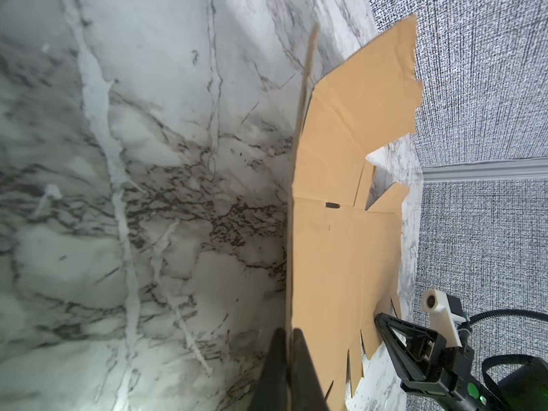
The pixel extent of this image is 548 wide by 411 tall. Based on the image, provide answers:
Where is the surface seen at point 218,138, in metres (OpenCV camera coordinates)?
(-0.029, -0.033, 0.124)

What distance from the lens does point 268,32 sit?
152 millimetres

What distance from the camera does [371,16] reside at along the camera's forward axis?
0.968ft

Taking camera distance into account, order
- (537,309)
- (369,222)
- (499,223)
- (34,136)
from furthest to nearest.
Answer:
1. (499,223)
2. (537,309)
3. (369,222)
4. (34,136)

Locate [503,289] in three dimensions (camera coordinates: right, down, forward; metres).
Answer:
(0.590, 0.200, 0.553)

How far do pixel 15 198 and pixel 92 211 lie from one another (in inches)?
0.70

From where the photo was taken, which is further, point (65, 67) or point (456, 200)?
point (456, 200)

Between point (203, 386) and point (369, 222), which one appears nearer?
point (203, 386)

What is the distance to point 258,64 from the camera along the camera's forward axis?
145 mm

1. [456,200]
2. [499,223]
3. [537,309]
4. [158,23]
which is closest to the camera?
[158,23]

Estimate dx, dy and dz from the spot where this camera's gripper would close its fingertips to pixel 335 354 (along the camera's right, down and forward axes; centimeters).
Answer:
(5.5, 8.1, 12.2)

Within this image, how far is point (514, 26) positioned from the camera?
31.9 cm

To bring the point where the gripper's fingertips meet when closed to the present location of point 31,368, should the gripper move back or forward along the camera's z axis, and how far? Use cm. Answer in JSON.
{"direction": "back", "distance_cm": 1.9}

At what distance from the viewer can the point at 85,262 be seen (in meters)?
0.083

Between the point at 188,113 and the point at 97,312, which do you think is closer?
the point at 97,312

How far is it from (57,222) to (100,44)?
0.059 meters

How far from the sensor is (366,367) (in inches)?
12.15

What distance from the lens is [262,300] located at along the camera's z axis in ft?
0.493

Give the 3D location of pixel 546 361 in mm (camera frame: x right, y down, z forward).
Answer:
(621, 331, 480)

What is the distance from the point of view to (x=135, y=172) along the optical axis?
95mm

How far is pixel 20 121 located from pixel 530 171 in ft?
2.960

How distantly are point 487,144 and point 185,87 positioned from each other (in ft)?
2.440

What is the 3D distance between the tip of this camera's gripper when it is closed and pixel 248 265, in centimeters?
5.6

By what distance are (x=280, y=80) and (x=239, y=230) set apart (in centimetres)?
10.1

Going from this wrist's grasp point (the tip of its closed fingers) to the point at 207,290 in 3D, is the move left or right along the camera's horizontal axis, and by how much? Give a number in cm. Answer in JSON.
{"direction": "left", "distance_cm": 3.8}

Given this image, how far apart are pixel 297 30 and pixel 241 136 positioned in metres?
0.101

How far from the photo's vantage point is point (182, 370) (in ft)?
0.361
